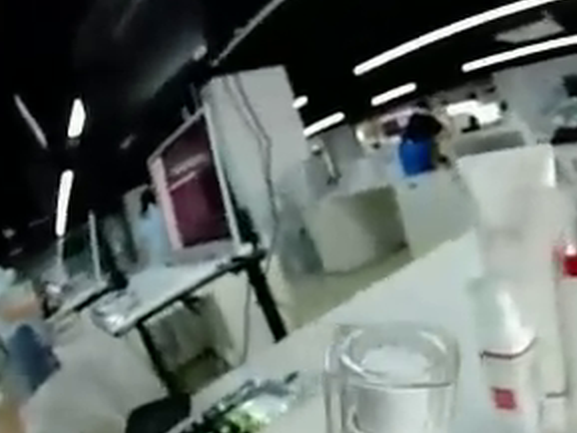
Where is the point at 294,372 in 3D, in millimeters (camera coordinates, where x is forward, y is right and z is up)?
(461, 4, -176)

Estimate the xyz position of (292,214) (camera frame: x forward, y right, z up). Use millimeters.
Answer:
(4084, 38, 19)

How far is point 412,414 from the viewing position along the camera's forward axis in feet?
0.246

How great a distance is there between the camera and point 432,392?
7.6 cm

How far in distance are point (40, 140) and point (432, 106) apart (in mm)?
3935

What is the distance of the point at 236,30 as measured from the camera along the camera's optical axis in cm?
385.7

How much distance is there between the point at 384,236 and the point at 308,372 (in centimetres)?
326.4

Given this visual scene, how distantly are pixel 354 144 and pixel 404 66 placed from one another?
3.500ft

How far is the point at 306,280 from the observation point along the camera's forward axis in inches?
153.77

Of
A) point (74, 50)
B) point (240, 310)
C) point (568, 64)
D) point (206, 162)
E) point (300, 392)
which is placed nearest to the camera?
point (300, 392)

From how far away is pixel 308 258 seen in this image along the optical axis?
401.2 centimetres

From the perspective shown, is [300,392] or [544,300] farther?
[300,392]

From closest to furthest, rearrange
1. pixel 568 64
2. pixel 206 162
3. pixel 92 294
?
1. pixel 206 162
2. pixel 92 294
3. pixel 568 64

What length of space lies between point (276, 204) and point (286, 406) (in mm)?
3739

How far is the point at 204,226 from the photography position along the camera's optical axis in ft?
2.466

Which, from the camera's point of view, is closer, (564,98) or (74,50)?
(74,50)

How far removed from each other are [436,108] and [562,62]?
1482 millimetres

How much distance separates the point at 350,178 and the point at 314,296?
3.304 feet

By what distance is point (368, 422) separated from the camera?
7.7 cm

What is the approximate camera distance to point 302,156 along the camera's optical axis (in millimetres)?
4131

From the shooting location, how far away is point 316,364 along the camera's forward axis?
46.5 cm

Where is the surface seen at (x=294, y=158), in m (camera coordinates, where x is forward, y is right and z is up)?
(4.124, 0.044, 0.567)

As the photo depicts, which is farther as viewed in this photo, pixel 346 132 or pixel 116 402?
pixel 346 132
